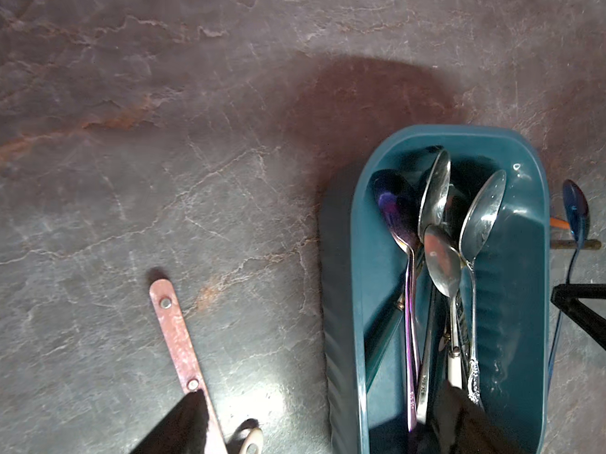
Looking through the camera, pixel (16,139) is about 152 millimeters away.
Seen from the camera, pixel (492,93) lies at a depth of 273 millimeters.
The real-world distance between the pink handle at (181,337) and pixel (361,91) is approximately 188 millimeters.
